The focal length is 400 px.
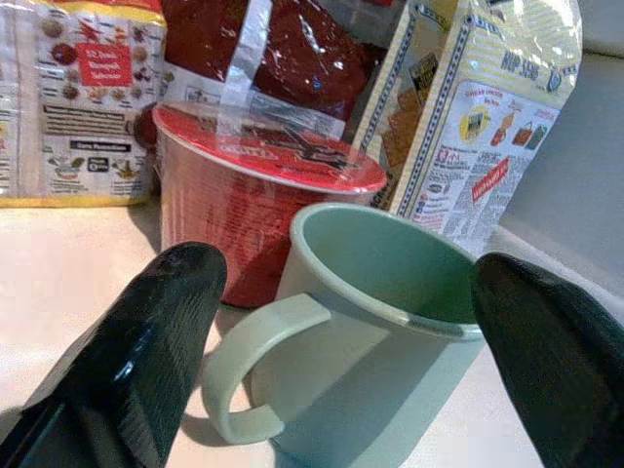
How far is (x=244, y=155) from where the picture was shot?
18.3cm

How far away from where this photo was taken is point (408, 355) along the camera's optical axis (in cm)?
12.0

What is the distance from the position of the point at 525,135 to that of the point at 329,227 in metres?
0.214

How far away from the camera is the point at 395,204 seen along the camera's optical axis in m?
0.284

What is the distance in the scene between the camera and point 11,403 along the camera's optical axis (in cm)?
13.7

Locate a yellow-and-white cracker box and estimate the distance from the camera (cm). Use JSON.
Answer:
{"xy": [487, 128], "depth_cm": 27.0}

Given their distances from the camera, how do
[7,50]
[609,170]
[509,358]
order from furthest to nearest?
1. [609,170]
2. [7,50]
3. [509,358]

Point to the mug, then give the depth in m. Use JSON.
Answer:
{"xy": [375, 331], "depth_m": 0.118}

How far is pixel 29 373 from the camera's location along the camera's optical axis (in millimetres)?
148

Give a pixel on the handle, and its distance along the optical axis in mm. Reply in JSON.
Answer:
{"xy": [230, 360], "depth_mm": 109}

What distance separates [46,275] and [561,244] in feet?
1.267

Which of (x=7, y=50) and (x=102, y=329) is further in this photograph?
(x=7, y=50)

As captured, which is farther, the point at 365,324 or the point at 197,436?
the point at 197,436

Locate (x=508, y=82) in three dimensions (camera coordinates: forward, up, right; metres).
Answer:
(0.255, 0.098, 0.124)

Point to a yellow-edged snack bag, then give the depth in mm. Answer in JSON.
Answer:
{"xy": [84, 98], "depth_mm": 221}

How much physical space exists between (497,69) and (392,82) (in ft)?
0.220

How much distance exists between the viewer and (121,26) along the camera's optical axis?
8.48 inches

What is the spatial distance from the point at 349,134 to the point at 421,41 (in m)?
0.084

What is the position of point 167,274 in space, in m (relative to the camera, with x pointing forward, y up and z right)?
(0.080, -0.008, -0.030)

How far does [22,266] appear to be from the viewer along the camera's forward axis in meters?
0.194

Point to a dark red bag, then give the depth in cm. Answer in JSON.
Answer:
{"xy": [262, 55], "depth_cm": 25.7}

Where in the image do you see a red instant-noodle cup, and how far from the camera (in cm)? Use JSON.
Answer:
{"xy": [248, 190], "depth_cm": 17.7}

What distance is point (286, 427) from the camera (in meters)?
0.149
